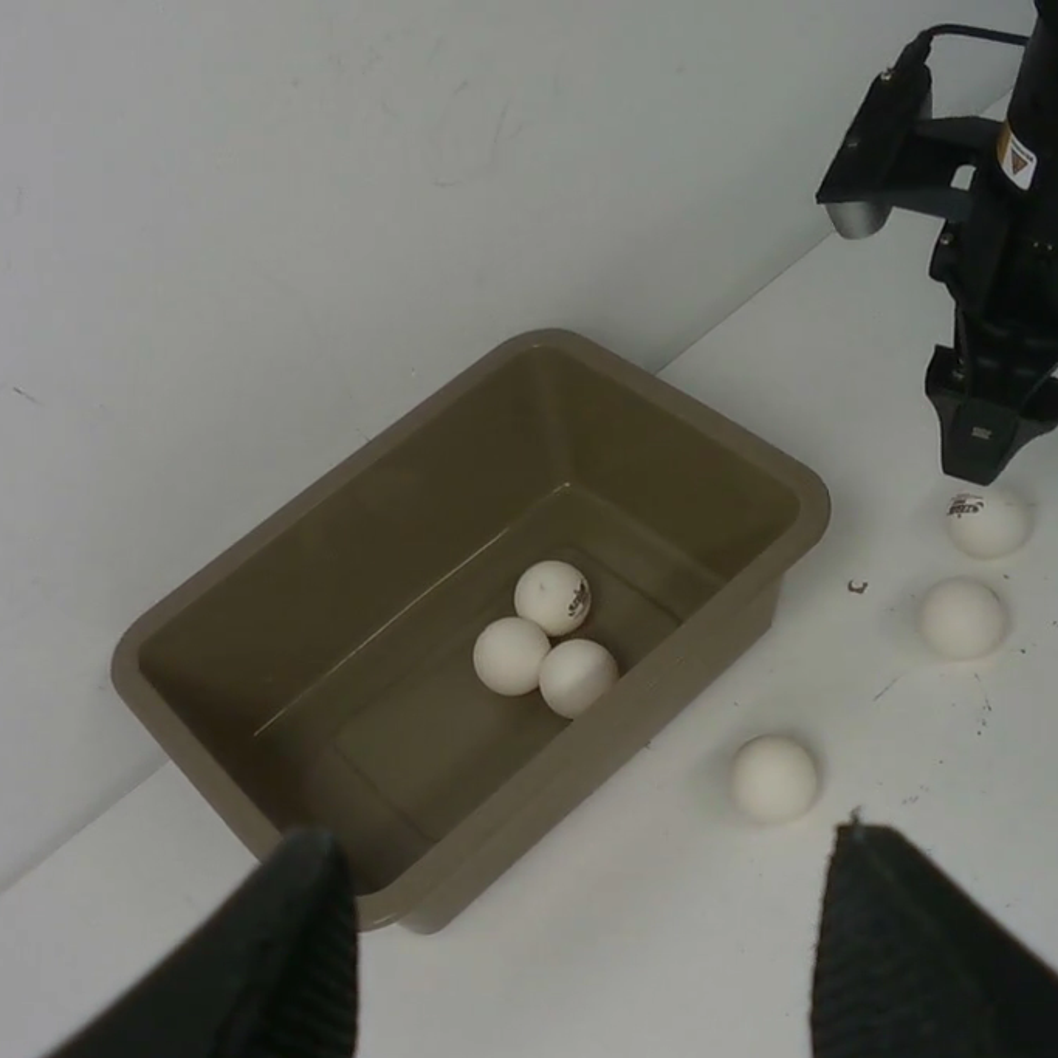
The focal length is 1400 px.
After a quarter turn clockwise of the image, which of the plain off-white ball at pixel (772, 787) or the table tennis ball at pixel (964, 621) lies closer to the left edge? the plain off-white ball
If rows were numbered upward starting from the bottom edge, which of the table tennis ball at pixel (964, 621) or the plain off-white ball at pixel (772, 787) would be in a lower-numbered row? the plain off-white ball
Suppose the frame gets spun around a half turn. Would the table tennis ball at pixel (964, 621) then be to the left or right of the plain off-white ball at pixel (772, 787)? left
Rotate the picture so its right edge becomes the top. Is the plain off-white ball at pixel (772, 787) now above or below the table tennis ball at pixel (964, 621)? below
